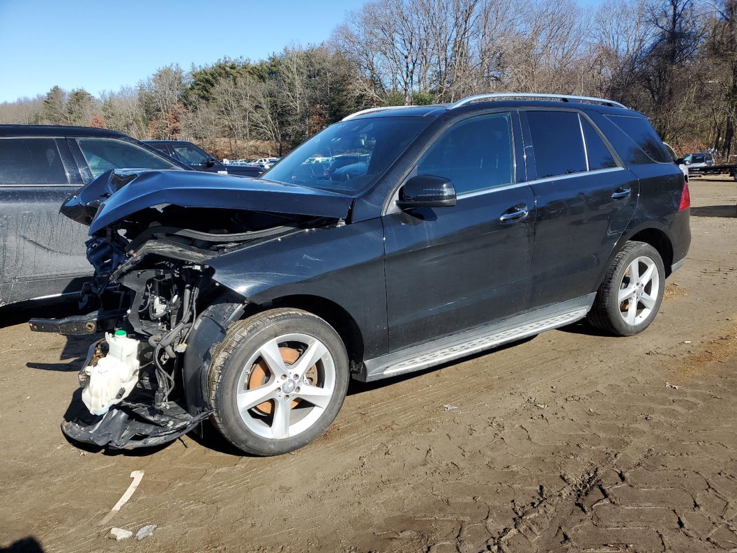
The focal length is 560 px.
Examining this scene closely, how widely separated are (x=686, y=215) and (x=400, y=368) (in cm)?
334

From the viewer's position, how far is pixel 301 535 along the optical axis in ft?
8.20

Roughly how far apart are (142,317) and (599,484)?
8.42 feet

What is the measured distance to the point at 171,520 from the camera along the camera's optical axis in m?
2.62

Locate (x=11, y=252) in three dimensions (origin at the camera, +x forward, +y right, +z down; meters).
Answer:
(4.97, -3.18, -0.21)

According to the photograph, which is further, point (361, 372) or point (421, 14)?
point (421, 14)

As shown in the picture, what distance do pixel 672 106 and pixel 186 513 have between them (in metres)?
41.2

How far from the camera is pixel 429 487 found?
9.20 ft

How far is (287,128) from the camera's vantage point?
54.1m

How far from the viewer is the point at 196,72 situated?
213 ft

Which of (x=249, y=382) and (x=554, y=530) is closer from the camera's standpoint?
(x=554, y=530)

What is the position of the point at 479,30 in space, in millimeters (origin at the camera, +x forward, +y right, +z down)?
(40406, 8066, -17778)

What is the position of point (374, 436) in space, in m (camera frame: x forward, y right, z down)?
(3.33, 0.04, 0.95)

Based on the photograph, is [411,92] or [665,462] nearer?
[665,462]

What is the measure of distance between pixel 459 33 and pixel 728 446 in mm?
42770

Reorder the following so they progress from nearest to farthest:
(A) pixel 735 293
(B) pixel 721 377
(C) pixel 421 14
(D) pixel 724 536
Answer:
(D) pixel 724 536 → (B) pixel 721 377 → (A) pixel 735 293 → (C) pixel 421 14

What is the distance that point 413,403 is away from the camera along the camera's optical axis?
148 inches

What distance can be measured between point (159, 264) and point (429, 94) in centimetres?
4020

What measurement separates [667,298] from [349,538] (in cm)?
498

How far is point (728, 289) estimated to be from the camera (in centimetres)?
629

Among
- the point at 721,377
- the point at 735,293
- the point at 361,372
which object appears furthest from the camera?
the point at 735,293

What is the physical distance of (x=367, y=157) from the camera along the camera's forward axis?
12.2ft

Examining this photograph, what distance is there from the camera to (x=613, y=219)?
4387 mm
